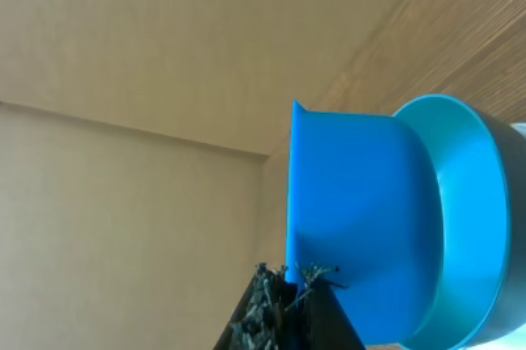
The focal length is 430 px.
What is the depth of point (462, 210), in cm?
32.6
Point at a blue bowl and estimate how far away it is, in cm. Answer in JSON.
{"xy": [506, 245], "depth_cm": 20.6}
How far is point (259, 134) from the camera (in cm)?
90.7
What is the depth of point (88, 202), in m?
0.889
